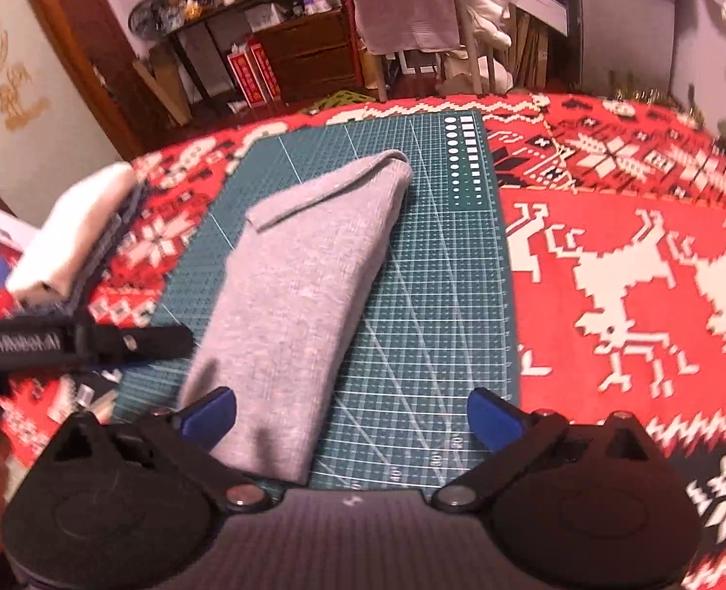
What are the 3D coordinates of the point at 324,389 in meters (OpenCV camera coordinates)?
(-0.021, 0.051, 0.189)

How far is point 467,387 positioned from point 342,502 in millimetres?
152

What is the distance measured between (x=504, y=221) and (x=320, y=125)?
0.965 feet

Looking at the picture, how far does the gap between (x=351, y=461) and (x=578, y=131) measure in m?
0.39

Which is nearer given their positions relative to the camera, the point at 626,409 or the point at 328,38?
the point at 626,409

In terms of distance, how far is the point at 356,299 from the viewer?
0.711 feet

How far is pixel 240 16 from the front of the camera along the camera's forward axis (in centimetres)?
165.3

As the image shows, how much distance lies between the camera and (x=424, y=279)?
0.801 feet

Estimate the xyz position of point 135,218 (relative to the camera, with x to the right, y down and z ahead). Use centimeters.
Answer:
(-30.8, -10.6, 41.1)

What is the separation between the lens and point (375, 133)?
38.5cm

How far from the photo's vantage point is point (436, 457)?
0.17 meters

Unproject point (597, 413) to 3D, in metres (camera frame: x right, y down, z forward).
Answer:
(0.132, 0.065, 0.162)

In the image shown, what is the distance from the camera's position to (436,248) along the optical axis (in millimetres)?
258

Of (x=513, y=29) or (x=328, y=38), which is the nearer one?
(x=513, y=29)

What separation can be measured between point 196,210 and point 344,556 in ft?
1.36

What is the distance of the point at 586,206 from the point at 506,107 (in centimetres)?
19.8

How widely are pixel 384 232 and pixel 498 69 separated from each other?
1.48 meters

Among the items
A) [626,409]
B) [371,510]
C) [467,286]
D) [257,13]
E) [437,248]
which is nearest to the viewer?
[371,510]

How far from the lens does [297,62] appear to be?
64.29 inches

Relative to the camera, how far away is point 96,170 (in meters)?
1.33

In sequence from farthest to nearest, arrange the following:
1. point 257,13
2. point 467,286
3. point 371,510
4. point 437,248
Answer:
point 257,13 → point 437,248 → point 467,286 → point 371,510

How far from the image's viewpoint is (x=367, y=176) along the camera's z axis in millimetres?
269

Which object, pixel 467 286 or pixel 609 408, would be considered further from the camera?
pixel 467 286
